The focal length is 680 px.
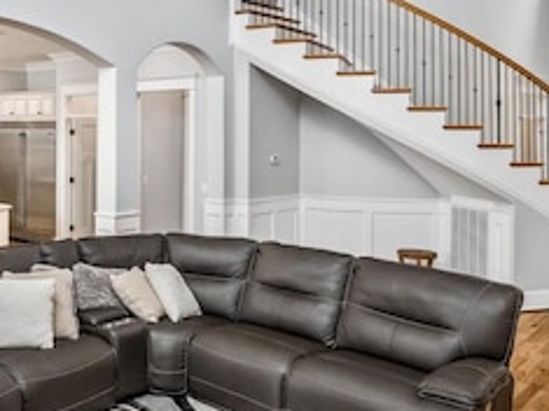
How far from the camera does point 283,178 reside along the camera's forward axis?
7.66 metres

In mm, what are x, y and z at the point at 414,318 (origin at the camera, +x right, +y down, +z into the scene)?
(719, 606, 4154)

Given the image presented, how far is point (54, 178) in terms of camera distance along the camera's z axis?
30.8 ft

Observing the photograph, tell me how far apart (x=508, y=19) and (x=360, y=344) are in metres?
5.81

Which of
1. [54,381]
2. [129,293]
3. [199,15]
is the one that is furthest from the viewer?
[199,15]

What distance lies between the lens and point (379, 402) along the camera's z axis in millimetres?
3682

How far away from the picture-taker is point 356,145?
7714 millimetres

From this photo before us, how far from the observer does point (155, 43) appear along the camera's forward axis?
5.97 metres

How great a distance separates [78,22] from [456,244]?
4.40 meters

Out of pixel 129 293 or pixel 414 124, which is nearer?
pixel 129 293

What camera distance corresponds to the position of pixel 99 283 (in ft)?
14.5

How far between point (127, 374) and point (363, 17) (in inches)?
189

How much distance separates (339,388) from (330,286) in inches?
31.6

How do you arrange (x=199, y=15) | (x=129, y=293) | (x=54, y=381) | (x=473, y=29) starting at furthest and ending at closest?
(x=473, y=29) > (x=199, y=15) > (x=129, y=293) > (x=54, y=381)

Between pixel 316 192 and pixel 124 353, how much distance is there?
13.5ft

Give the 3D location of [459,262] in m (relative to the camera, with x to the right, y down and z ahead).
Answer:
(1.72, 0.52, 7.46)

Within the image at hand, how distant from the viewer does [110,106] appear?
5.74 m

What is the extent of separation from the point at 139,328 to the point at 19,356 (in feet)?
2.88

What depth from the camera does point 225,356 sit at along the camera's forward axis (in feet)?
13.8

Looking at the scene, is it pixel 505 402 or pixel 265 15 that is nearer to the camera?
pixel 505 402

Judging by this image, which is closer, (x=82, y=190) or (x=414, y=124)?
(x=414, y=124)

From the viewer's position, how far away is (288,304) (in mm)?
4545

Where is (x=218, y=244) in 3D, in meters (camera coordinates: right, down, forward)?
(-0.43, 0.27, 5.00)
